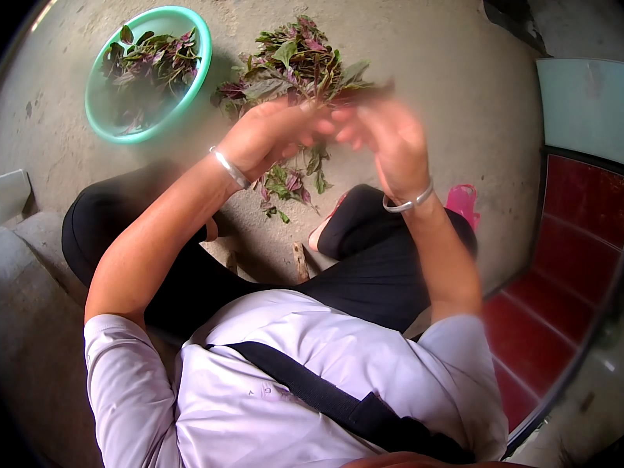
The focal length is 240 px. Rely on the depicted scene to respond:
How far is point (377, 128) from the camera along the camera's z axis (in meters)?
0.199

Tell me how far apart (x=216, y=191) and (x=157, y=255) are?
87 mm

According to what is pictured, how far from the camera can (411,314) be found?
38.5cm

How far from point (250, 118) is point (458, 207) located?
766mm

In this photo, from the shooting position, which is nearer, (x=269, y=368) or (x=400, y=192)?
(x=269, y=368)

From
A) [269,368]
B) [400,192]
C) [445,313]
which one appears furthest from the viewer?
[445,313]

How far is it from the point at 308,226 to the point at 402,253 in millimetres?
354

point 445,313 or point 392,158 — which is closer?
point 392,158

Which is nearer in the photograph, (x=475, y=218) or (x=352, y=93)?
(x=352, y=93)

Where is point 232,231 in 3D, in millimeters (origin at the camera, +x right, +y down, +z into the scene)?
(-224, -6, 651)

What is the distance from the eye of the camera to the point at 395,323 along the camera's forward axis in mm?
394

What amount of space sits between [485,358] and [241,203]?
24.52 inches

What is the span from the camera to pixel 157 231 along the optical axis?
19.1 centimetres

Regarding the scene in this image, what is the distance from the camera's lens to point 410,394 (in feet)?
0.521

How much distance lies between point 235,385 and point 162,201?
6.81 inches

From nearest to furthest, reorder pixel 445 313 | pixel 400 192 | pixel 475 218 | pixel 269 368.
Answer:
pixel 269 368 < pixel 400 192 < pixel 445 313 < pixel 475 218

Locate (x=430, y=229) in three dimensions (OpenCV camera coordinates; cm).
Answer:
(12.9, -0.5, 24.0)

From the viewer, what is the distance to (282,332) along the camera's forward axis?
0.745 feet

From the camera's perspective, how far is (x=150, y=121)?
452mm

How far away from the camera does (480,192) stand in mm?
845

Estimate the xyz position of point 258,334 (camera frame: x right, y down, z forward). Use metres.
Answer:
(-0.057, 0.104, 0.231)

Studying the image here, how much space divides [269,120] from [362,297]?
1.021 feet

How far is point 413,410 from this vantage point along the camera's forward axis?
145 mm
